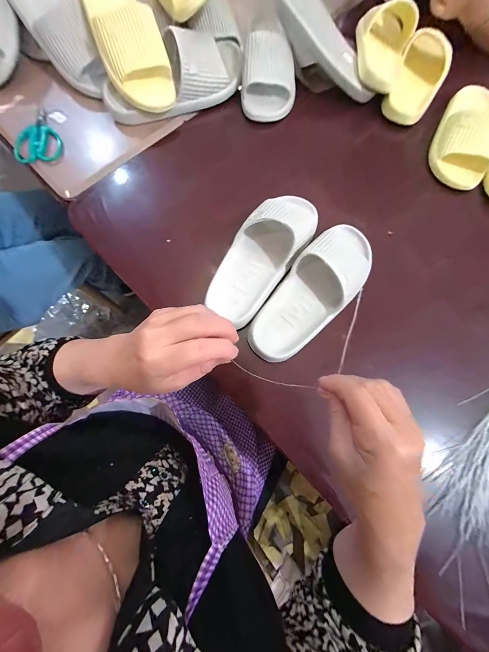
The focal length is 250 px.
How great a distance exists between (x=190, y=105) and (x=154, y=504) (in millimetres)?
667

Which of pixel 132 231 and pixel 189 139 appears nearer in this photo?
pixel 189 139

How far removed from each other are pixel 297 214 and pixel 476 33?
59.7 centimetres

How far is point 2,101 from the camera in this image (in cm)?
51.0

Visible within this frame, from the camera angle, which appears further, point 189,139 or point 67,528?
point 189,139

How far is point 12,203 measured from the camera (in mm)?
744

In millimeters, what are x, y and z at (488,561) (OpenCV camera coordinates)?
(317, 307, 324)

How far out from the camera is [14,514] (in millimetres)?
142

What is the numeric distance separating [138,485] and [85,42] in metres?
0.748

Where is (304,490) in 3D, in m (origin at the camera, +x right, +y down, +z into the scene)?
(0.242, 0.661, 1.002)

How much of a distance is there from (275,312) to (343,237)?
174 mm

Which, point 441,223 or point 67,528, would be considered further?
point 441,223

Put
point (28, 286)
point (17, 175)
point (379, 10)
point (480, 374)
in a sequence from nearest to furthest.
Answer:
point (480, 374)
point (379, 10)
point (28, 286)
point (17, 175)

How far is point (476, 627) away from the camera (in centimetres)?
31.9

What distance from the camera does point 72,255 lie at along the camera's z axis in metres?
0.751

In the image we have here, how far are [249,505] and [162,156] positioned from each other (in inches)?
28.33

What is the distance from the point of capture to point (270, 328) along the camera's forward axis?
0.396 meters

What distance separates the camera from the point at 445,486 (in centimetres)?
35.4

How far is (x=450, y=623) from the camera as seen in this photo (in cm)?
31.7

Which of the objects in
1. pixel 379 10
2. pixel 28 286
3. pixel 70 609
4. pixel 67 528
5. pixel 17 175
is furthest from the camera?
pixel 17 175

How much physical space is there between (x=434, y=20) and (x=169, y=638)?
0.999 m

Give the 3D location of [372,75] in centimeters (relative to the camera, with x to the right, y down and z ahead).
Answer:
(24.8, -48.5, 48.4)

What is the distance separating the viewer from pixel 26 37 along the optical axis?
51.2cm
